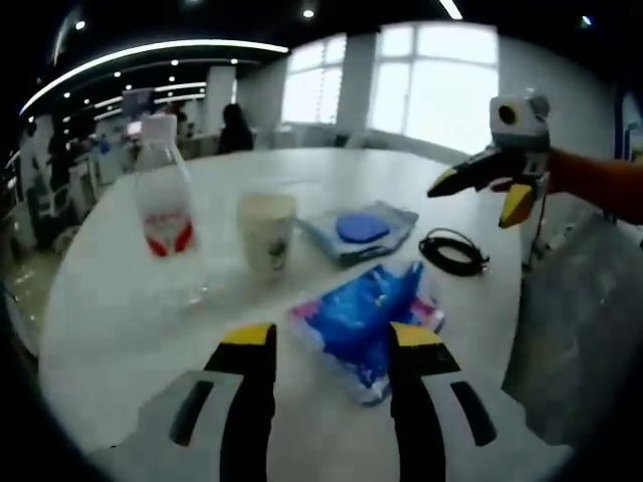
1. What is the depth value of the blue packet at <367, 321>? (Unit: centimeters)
15.2 cm
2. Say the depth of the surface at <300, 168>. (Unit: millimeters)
729 mm
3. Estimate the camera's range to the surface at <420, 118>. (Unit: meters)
2.179 m
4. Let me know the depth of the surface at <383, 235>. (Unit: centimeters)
34.0 cm
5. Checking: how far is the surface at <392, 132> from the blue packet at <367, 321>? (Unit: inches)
114.1 in
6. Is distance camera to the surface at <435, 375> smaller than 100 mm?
yes
